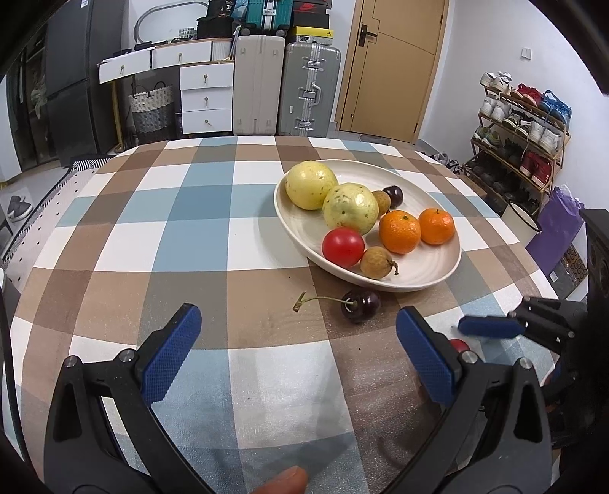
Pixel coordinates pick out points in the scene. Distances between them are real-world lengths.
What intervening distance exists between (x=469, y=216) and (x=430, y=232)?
21.6 cm

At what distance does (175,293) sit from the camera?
0.196 meters

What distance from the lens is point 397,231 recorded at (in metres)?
0.244

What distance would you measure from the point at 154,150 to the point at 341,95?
2.301 m

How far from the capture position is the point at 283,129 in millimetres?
1729

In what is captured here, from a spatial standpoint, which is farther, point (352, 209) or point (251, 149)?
point (251, 149)

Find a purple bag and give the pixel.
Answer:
[560,231]

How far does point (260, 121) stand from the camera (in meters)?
1.676

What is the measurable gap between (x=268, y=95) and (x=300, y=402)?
1.856m

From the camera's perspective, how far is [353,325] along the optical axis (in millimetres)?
199

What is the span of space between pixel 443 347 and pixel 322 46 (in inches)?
74.65

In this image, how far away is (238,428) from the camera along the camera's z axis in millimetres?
121

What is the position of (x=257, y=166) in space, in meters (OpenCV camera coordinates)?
(-0.072, -0.127, 0.393)

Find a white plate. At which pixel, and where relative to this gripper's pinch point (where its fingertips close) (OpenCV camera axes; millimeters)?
[430,274], offset (155, 7, 110)

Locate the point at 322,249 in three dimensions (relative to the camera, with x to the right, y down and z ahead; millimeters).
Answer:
(25, 11, 234)

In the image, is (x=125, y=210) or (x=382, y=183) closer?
(x=125, y=210)

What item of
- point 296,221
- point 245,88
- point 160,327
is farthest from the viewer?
point 245,88

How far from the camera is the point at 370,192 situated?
9.69 inches

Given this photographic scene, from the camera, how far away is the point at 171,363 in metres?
0.072

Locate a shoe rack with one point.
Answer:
(522, 125)
